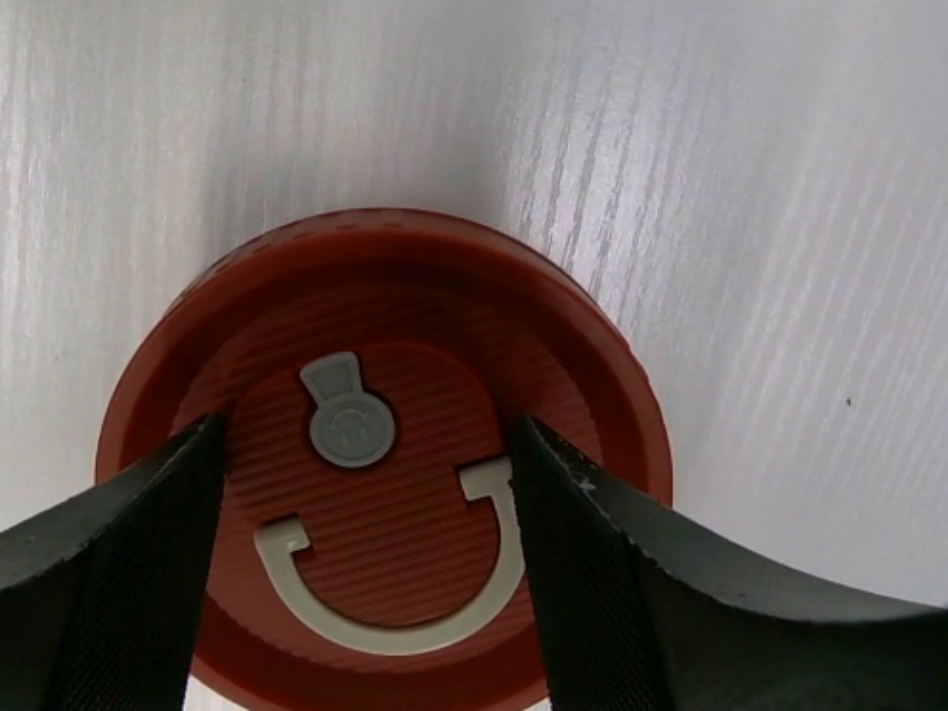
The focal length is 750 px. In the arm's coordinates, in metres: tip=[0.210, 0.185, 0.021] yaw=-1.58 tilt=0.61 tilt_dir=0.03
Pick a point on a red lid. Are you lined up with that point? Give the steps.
Red lid: pixel (385, 553)
Spot straight below the gripper: (365, 429)
Error right in the image ~ 0.004 m
Error up in the image ~ -0.024 m
Image right, in the arm's axes = (cos(yaw), sin(yaw)) = (cos(-1.58), sin(-1.58)) = (-0.009, -1.000)
Image up, in the arm's axes = (-sin(yaw), cos(yaw)) = (1.000, -0.009)
Move = error right * image right + error up * image up = 0.004 * (-0.009, -1.000) + (-0.024) * (1.000, -0.009) = (-0.024, -0.004) m
Goal = tip + move = (0.210, 0.185) + (-0.024, -0.004) = (0.186, 0.181) m
Length of the move = sqrt((-0.024)**2 + (-0.004)**2) = 0.024 m
Lined up (within 0.02 m)? 0.024 >= 0.02, so no
